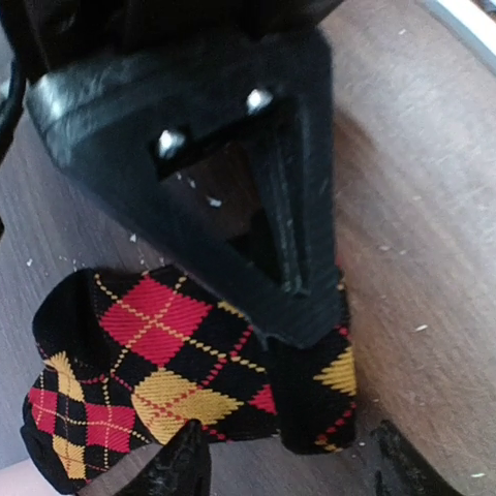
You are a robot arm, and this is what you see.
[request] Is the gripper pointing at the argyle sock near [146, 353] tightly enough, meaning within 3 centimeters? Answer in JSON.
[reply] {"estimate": false}
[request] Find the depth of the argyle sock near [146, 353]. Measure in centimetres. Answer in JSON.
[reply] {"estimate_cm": 13.6}
